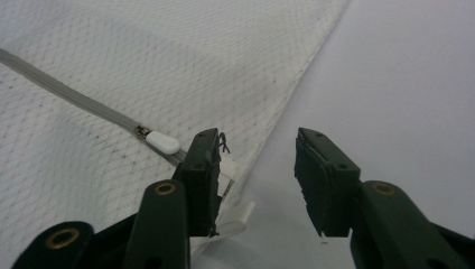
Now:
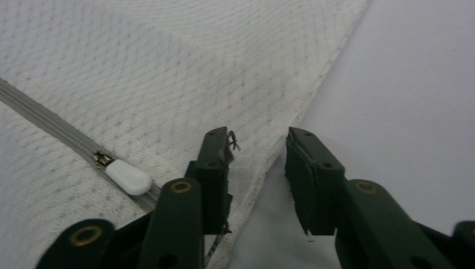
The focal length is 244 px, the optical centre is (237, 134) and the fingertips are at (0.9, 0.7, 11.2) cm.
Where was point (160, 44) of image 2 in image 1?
[179, 52]
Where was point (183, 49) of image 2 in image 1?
[197, 56]
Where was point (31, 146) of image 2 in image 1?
[87, 124]
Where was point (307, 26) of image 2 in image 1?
[290, 37]
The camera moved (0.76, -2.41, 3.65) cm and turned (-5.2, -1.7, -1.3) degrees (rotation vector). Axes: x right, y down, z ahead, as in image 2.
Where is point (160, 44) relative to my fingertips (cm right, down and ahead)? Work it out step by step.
In image 1: (179, 52)
Lens distortion: small
Corrected for the turn = (179, 52) rotated by (5.2, 1.7, 1.3) degrees = (187, 26)
Disparity in x = 187 − 160 = 27 px
Pixels from centre = 187 − 237 = -50 px
Depth = (focal length × move right − pixels from centre × move ahead) / disparity = (244 × 0.76 − (-50) × 3.65) / 27 = (185.44 − (-182.5)) / 27 = 367.94 / 27 = 13.6 cm
Right of the camera = (x − centre x) × depth / focal length = (160 − 237) × 13.6 / 244 = -4.3 cm
Down from the camera = (y − centre y) × depth / focal length = (44 − 134) × 13.6 / 244 = -5.0 cm
From the fingertips = (right, down, depth) − fingertips = (-4.3, -5.0, 13.6) − (0.9, 0.7, 11.2) = (-5.2, -5.7, 2.4) cm
Is that point where the fingertips would close? no
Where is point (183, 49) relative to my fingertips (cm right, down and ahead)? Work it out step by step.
In image 1: (197, 56)
Lens distortion: small
Corrected for the turn = (197, 56) rotated by (5.2, 1.7, 1.3) degrees = (205, 30)
Disparity in x = 205 − 183 = 22 px
Pixels from centre = 205 − 237 = -32 px
Depth = (focal length × move right − pixels from centre × move ahead) / disparity = (244 × 0.76 − (-32) × 3.65) / 22 = (185.44 − (-116.8)) / 22 = 302.24 / 22 = 13.7 cm
Right of the camera = (x − centre x) × depth / focal length = (183 − 237) × 13.7 / 244 = -3.0 cm
Down from the camera = (y − centre y) × depth / focal length = (49 − 134) × 13.7 / 244 = -4.8 cm
From the fingertips = (right, down, depth) − fingertips = (-3.0, -4.8, 13.7) − (0.9, 0.7, 11.2) = (-3.9, -5.5, 2.5) cm
Is that point where the fingertips would close? no
